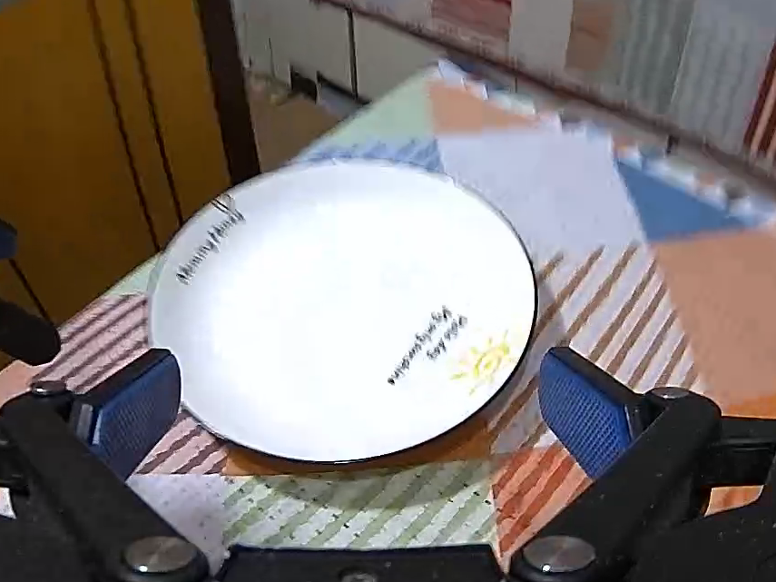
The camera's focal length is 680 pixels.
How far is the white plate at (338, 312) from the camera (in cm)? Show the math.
Physical size ≈ 20.0 cm
Opposite edges: (150, 312), (535, 312)
Size in the image = 535 - 150 = 385 px
Depth = focal length × physical size / size in the image = 680 × 20.0 / 385 = 35.3 cm
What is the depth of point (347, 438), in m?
0.297
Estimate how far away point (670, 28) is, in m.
1.084
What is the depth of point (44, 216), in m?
0.557
